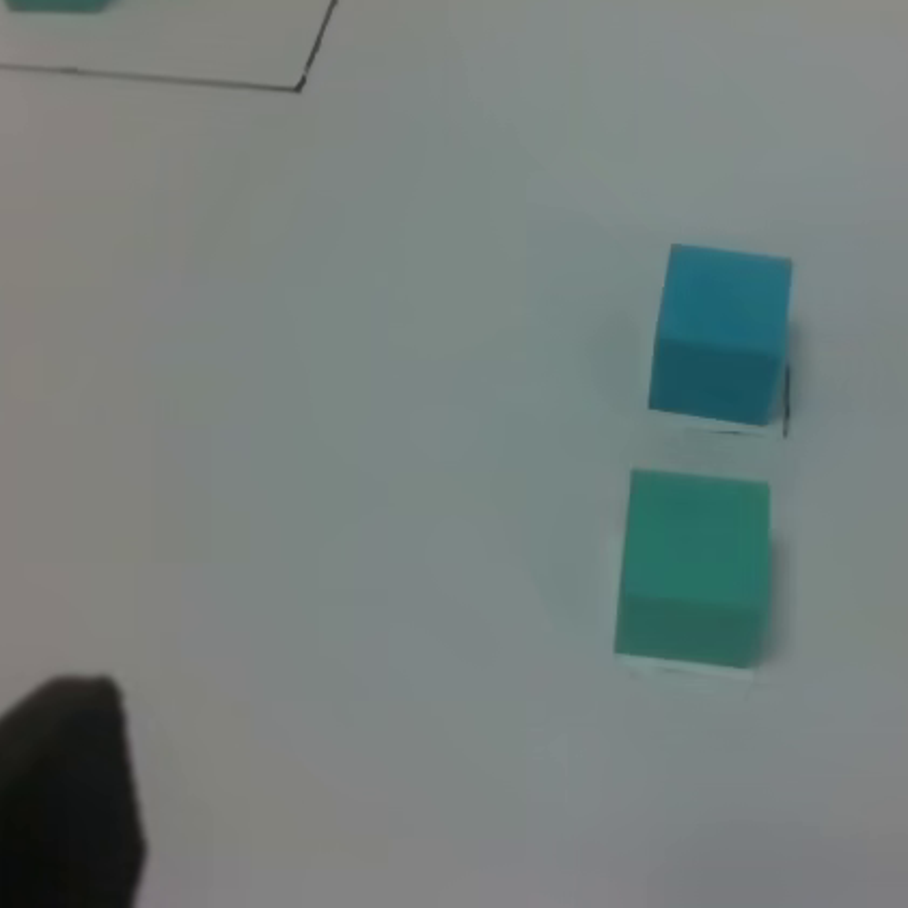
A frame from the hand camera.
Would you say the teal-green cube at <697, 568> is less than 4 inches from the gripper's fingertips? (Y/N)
N

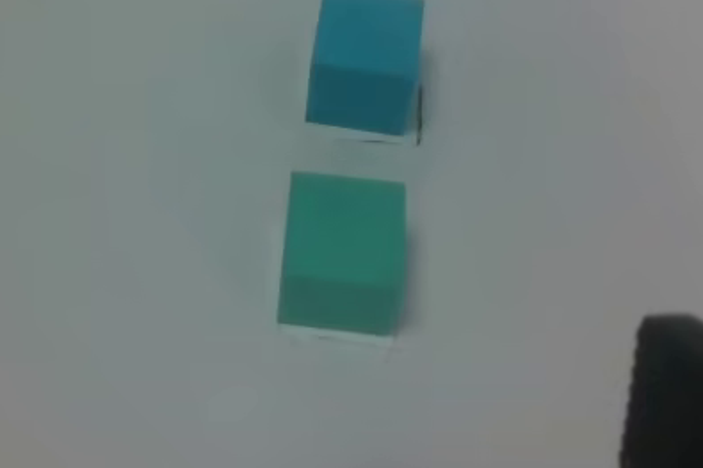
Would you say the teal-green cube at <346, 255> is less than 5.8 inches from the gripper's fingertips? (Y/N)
N

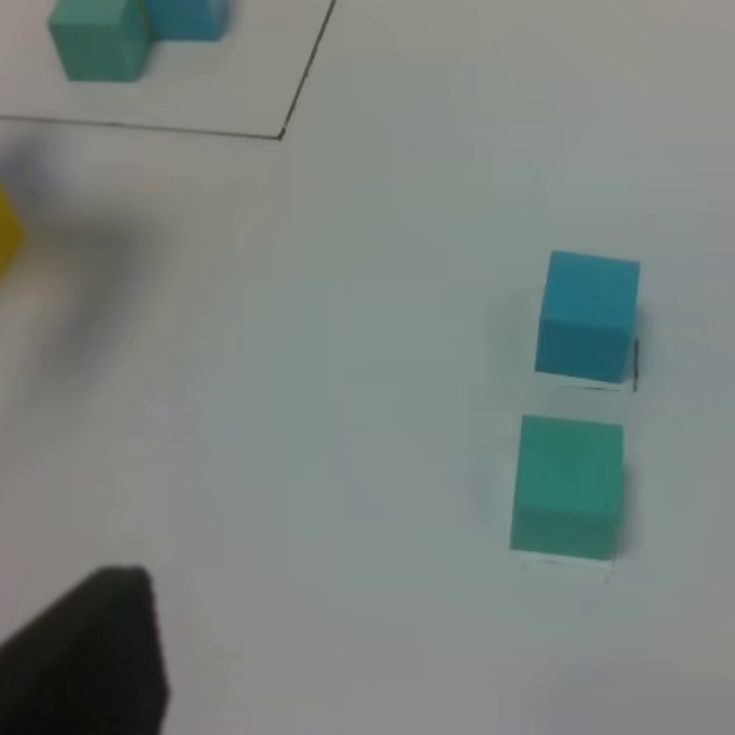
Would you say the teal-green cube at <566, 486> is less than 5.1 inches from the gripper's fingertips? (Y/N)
N

